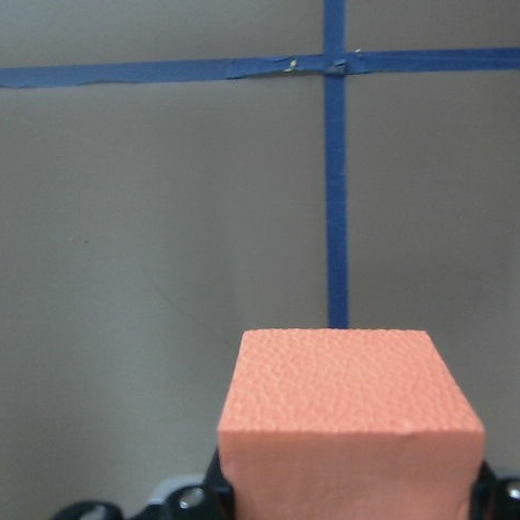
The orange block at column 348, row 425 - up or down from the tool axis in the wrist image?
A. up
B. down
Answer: A
